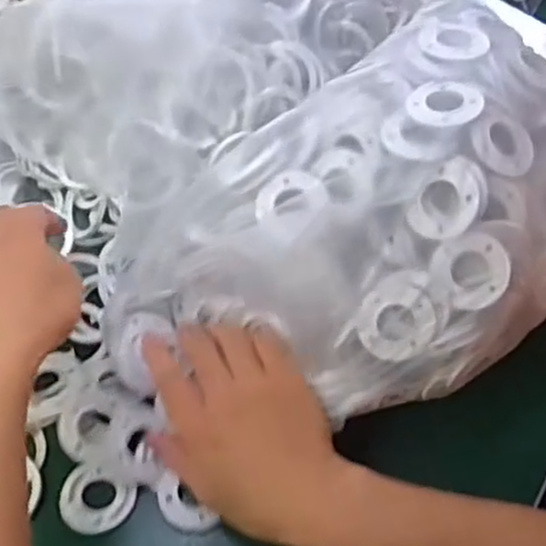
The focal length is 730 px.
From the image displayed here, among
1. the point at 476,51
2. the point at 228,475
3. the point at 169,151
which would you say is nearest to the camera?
the point at 228,475

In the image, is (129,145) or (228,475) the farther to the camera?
(129,145)

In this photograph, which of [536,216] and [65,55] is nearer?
[536,216]

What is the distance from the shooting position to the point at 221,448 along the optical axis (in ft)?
1.320

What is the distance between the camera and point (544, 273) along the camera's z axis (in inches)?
16.80

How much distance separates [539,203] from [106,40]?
0.322 metres

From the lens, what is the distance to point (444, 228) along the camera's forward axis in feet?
1.338

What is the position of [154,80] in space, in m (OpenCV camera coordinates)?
(-0.083, -0.137, 0.542)

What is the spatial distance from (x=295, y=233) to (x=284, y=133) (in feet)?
0.213

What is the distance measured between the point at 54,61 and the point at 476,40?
11.62 inches

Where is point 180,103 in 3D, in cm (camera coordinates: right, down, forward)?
(-6.4, -11.9, 53.2)

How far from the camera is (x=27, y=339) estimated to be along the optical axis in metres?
0.374

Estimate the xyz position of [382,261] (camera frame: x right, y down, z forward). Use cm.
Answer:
(6.4, -0.6, 42.4)

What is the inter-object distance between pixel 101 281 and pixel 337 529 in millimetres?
243

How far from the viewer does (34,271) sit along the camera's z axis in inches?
16.08

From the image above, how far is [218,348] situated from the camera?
17.22 inches

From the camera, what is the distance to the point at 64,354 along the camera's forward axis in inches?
19.78

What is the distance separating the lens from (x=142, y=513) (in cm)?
46.0

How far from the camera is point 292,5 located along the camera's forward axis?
21.79 inches

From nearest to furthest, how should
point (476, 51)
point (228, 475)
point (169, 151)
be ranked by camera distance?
point (228, 475) → point (476, 51) → point (169, 151)

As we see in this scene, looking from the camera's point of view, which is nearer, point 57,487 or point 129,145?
point 57,487

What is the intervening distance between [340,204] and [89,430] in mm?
217

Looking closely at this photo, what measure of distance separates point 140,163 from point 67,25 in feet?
0.368
